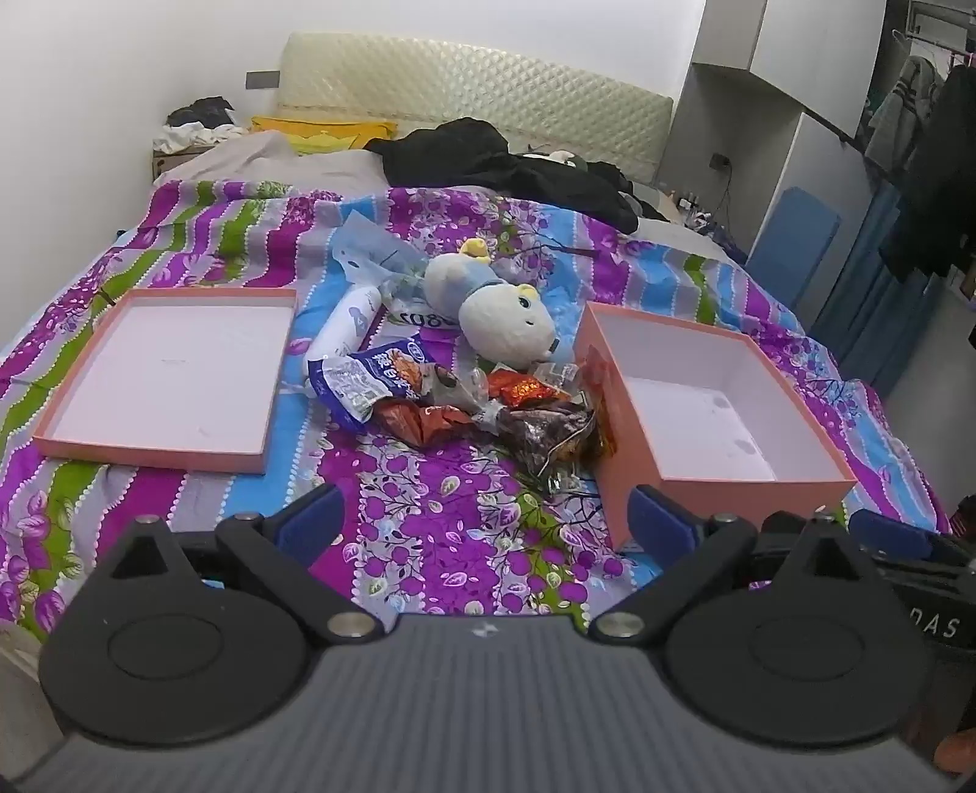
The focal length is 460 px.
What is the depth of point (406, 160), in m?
1.047
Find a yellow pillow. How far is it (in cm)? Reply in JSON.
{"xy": [364, 130], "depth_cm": 164.7}
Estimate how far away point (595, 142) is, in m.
1.876
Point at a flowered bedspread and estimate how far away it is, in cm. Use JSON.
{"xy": [442, 532], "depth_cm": 43.1}
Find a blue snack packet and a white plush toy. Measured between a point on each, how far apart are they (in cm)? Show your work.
Blue snack packet: at (351, 383), depth ≈ 51.0 cm
White plush toy: at (506, 323), depth ≈ 58.5 cm
Offset across the image ≈ 19.7 cm
Depth offset = 58.5 - 51.0 = 7.5 cm
Total distance = sqrt(offset across the image^2 + depth offset^2) = sqrt(19.7^2 + 7.5^2) = 21.1 cm
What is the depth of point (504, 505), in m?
0.441
